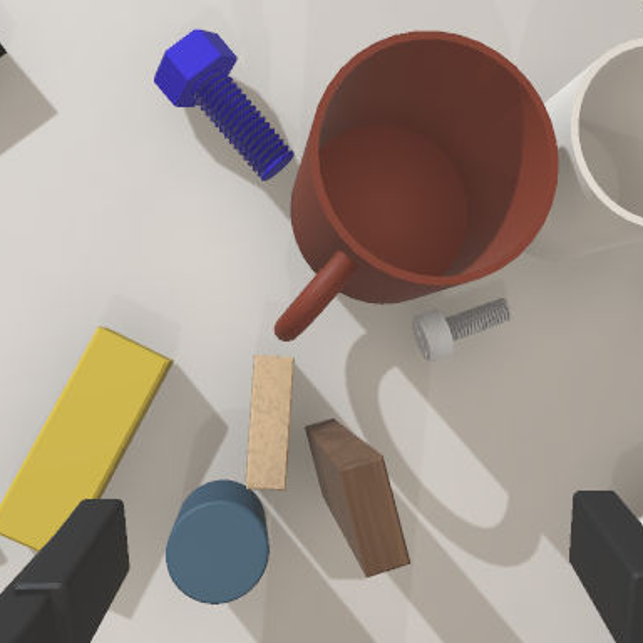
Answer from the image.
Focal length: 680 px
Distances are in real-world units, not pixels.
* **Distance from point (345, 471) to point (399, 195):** 6 in
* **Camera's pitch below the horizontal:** 83°
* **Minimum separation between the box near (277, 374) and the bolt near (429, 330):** 2 in
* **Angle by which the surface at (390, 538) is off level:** 0°
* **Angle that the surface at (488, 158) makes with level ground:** 90°
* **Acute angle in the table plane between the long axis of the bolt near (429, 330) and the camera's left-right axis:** 19°
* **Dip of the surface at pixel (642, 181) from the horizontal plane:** 90°
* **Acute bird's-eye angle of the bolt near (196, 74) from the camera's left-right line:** 49°
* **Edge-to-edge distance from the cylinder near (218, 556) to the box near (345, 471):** 1 in
